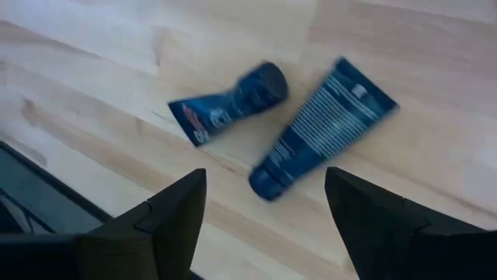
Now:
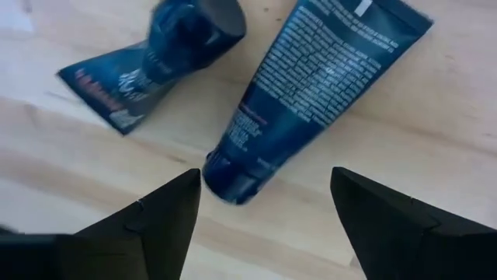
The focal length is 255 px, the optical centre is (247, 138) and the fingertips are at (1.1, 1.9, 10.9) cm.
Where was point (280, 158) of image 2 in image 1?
[299, 173]
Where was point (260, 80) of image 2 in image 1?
[293, 125]
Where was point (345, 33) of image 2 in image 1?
[347, 106]
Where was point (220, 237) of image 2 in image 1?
[248, 231]
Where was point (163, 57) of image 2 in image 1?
[240, 106]
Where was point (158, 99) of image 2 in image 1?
[227, 128]
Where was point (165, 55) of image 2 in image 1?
[241, 105]
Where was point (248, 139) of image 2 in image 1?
[281, 160]
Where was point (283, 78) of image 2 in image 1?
[308, 126]
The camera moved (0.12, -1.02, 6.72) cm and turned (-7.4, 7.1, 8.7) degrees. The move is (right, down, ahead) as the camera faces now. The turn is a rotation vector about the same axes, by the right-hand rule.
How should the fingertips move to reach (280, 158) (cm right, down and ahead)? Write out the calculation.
Same point in image 1: (299, 173)
Lens distortion: small
With the camera's turn undone = (299, 173) rotated by (7.4, -7.1, -8.7) degrees = (269, 134)
Parallax in y = 134 − 158 = -24 px
Pixels from centre = 134 − 138 = -4 px
Depth = (focal length × move down − pixels from centre × move ahead) ÷ parallax = (255 × (-1.02) − (-4) × 6.72) ÷ (-24) = (-260.1 − (-26.88)) ÷ (-24) = -233.22 ÷ (-24) = 9.7 cm
Right of the camera = (x − centre x) × depth ÷ focal length = (280 − 247) × 9.7 ÷ 255 = 1.3 cm
Down from the camera = (y − centre y) × depth ÷ focal length = (158 − 138) × 9.7 ÷ 255 = 0.8 cm
From the fingertips = (right, down, depth) − fingertips = (1.3, 0.8, 9.7) − (1.1, 1.9, 10.9) = (0.2, -1.1, -1.2) cm
Is that point where the fingertips would close? maybe
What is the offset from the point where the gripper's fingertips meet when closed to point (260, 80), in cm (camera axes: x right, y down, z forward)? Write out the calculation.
Same point in image 1: (293, 125)
Lens distortion: small
With the camera's turn undone = (293, 125) rotated by (7.4, -7.1, -8.7) degrees = (256, 88)
Parallax in y = 88 − 80 = 8 px, too small to triangulate
Depth by eye ≈ 10.0 cm
Right of the camera = (x − centre x) × depth ÷ focal length = (260 − 247) × 10.0 ÷ 255 = 0.5 cm
Down from the camera = (y − centre y) × depth ÷ focal length = (80 − 138) × 10.0 ÷ 255 = -2.3 cm
From the fingertips = (right, down, depth) − fingertips = (0.5, -2.3, 10.0) − (1.1, 1.9, 10.9) = (-0.6, -4.2, -0.9) cm
Is that point where the fingertips would close? no
